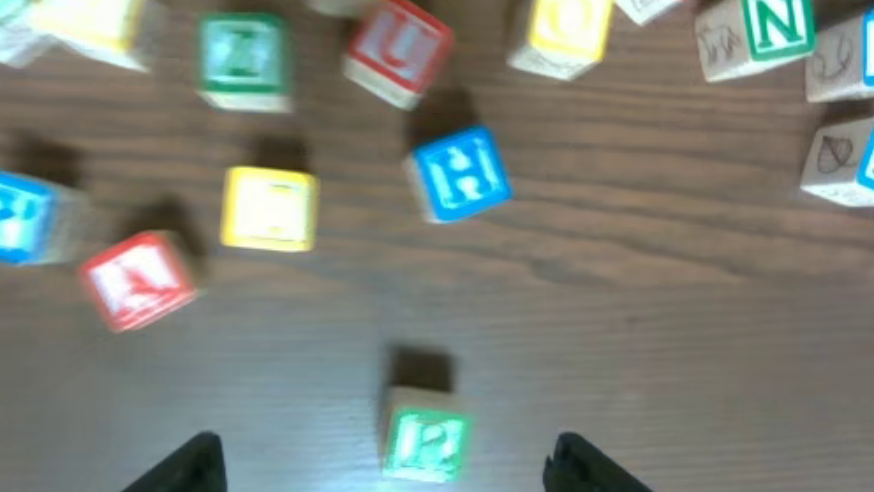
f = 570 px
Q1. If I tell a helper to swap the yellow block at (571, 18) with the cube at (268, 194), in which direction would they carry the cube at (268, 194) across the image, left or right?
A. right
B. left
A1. A

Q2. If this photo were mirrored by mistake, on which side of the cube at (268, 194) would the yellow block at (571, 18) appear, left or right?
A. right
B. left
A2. B

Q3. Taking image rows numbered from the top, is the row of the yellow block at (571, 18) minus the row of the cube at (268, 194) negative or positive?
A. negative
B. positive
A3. A

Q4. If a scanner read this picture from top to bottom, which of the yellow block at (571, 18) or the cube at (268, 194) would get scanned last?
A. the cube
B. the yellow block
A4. A

